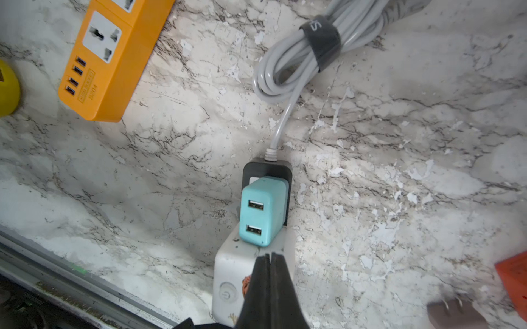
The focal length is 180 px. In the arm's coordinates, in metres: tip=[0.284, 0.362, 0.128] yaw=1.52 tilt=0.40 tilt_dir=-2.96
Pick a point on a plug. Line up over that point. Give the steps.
Plug: at (264, 195)
Spot straight below the gripper: (271, 233)
Offset right in the image ≈ -0.005 m
Offset up in the image ≈ 0.026 m
Image right, in the arm's axes = (cos(yaw), sin(yaw)) = (cos(1.52), sin(1.52)) = (0.051, 0.999)
Image up, in the arm's axes = (-sin(yaw), cos(yaw)) = (-0.999, 0.051)
Move = offset right * image right + offset up * image up = -0.005 * (0.051, 0.999) + 0.026 * (-0.999, 0.051) = (-0.026, -0.004) m
New position = tip + move = (0.284, 0.362) + (-0.026, -0.004) = (0.258, 0.358) m
Distance to move = sqrt((-0.026)^2 + (-0.004)^2) = 0.026 m
Lined up before moving (within 0.02 m)? 0.026 >= 0.02, so no
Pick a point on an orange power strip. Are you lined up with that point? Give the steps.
Orange power strip: at (121, 26)
Spot straight below the gripper: (271, 233)
Offset right in the image ≈ -0.149 m
Offset up in the image ≈ 0.166 m
Image right, in the arm's axes = (cos(yaw), sin(yaw)) = (cos(1.52), sin(1.52)) = (0.051, 0.999)
Image up, in the arm's axes = (-sin(yaw), cos(yaw)) = (-0.999, 0.051)
Move = offset right * image right + offset up * image up = -0.149 * (0.051, 0.999) + 0.166 * (-0.999, 0.051) = (-0.173, -0.140) m
New position = tip + move = (0.284, 0.362) + (-0.173, -0.140) = (0.111, 0.222) m
Distance to move = sqrt((-0.173)^2 + (-0.140)^2) = 0.223 m
Lined up (within 0.02 m)? 0.223 >= 0.02, so no
